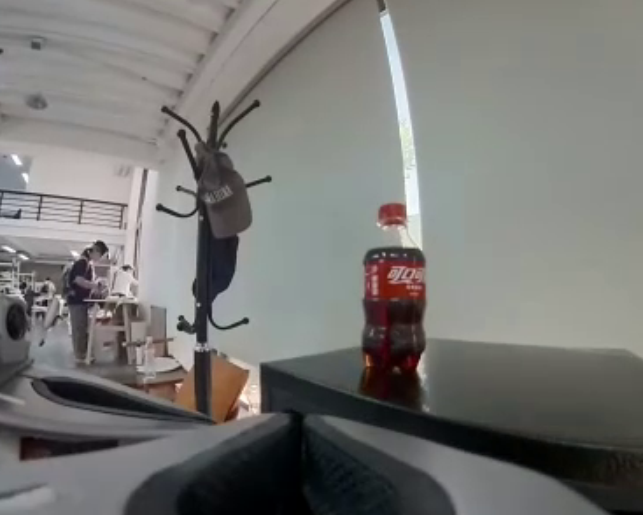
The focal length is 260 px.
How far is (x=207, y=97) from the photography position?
189.6 cm

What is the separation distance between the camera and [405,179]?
0.815 metres

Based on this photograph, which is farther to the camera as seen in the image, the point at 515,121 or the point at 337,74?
the point at 337,74

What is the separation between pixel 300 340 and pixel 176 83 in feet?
7.918

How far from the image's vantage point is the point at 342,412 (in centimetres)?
17.7

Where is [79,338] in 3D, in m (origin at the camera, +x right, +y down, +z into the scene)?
(-2.685, 0.854, 2.174)

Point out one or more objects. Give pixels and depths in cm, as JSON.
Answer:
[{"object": "bottle", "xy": [396, 288], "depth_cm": 23.1}]

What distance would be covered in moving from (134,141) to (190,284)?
84.10 inches

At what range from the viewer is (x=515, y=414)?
0.126m

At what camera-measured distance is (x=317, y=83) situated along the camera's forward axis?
1182 millimetres

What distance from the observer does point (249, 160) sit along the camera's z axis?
155.5 cm

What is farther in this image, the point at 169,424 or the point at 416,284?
the point at 416,284

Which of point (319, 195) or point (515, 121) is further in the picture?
point (319, 195)

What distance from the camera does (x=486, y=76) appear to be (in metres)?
0.644

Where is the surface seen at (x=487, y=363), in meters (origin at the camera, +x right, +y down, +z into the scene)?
(0.193, 0.116, 0.265)

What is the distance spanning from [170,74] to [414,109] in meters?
2.160

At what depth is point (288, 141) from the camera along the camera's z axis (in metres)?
1.292

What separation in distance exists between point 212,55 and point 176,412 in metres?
2.269
